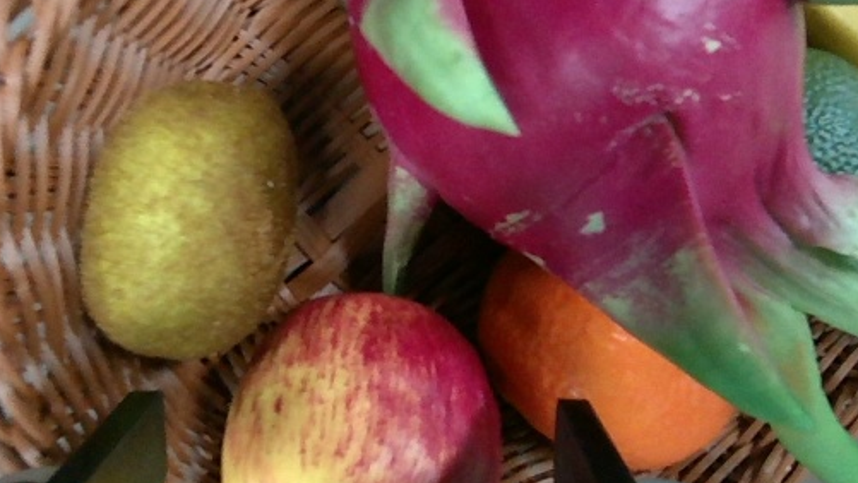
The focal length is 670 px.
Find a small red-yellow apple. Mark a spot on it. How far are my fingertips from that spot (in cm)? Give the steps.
Where the fingertips would meet: at (361, 436), depth ≈ 16.4 cm
Small red-yellow apple: at (360, 456), depth ≈ 14.6 cm
Forward = object depth - fingertip depth = 14.6 - 16.4 = -1.8 cm
Right of the fingertips ≈ 0.1 cm
Down from the fingertips ≈ -0.3 cm
Straight-line distance = √(forward² + right² + down²) = √((-1.8)² + 0.1² + (-0.3)²) = 1.8 cm
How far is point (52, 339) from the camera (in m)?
0.154
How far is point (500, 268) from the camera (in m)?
0.194
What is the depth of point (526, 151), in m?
0.125
